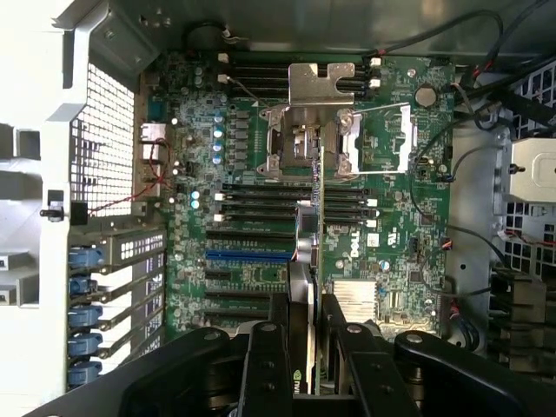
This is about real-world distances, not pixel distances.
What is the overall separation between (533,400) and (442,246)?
269mm

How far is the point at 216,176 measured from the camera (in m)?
0.35

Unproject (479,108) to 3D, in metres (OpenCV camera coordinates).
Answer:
(0.183, -0.094, 0.305)

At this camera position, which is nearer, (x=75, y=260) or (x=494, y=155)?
(x=75, y=260)

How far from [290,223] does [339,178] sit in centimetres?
6.6

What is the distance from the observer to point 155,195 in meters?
0.33

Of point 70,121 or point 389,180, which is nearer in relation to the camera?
point 70,121

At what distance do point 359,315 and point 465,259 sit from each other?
126mm

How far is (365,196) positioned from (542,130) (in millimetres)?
162

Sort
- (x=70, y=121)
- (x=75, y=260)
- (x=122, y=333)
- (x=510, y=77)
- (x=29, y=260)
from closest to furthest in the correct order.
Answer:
(x=70, y=121) → (x=75, y=260) → (x=122, y=333) → (x=510, y=77) → (x=29, y=260)

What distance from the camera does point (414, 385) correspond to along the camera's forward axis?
9.8cm

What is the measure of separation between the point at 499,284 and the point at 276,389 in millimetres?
283

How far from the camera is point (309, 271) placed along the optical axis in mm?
151

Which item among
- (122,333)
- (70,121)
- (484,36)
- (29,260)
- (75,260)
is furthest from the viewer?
(29,260)

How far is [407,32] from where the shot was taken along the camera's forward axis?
0.963ft

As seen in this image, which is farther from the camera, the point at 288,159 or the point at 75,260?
the point at 288,159

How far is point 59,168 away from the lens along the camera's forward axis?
19.9 cm

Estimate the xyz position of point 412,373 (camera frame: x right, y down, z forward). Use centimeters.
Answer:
(3.9, 4.7, 9.8)

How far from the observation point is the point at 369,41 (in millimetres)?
313

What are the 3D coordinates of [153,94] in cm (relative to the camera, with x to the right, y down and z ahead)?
(-12.4, -11.9, 34.1)

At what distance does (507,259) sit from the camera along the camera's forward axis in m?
0.33

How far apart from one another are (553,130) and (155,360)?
34.8 cm

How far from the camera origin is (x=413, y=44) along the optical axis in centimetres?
31.4
